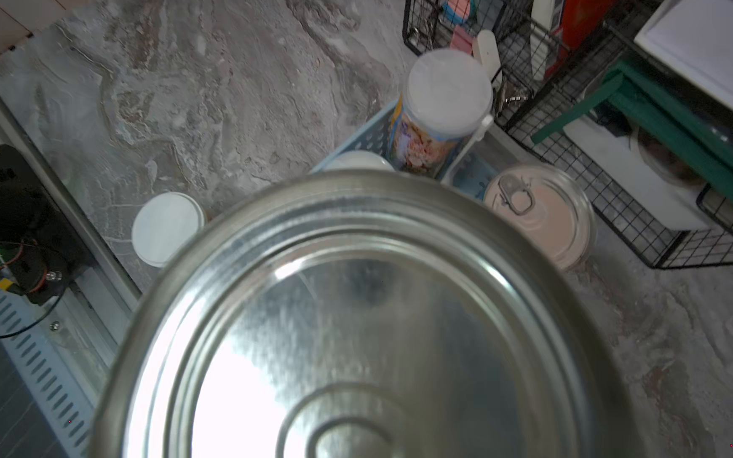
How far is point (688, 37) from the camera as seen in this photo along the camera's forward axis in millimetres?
195

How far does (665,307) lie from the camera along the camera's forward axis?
31.6 centimetres

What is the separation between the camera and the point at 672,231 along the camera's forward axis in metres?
0.330

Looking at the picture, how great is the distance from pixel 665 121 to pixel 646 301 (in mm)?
183

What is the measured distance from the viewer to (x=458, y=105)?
209 millimetres

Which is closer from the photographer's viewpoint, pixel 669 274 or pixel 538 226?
pixel 538 226

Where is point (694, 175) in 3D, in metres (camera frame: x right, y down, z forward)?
(0.307, -0.047, 0.268)

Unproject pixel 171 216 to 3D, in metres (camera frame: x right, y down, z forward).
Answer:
(-0.183, -0.011, 0.263)

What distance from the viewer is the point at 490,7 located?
352mm

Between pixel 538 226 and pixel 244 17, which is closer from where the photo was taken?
pixel 538 226

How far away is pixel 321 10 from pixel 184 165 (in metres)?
0.287

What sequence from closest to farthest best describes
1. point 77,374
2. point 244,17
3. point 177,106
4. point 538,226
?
1. point 538,226
2. point 77,374
3. point 177,106
4. point 244,17

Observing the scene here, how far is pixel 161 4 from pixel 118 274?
0.378m

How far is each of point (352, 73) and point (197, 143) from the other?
0.224 meters

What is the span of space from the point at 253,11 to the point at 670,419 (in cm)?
68.8

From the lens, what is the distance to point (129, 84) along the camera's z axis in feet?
1.267

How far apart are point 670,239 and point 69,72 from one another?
804mm

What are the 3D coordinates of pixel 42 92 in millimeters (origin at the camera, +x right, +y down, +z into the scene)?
(-449, -177, 383)

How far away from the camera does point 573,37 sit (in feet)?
1.133

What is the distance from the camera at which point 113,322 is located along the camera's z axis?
31.4 cm

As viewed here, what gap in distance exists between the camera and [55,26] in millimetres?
410

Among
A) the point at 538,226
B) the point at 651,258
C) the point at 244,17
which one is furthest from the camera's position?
the point at 244,17

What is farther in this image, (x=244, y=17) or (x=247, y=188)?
(x=244, y=17)
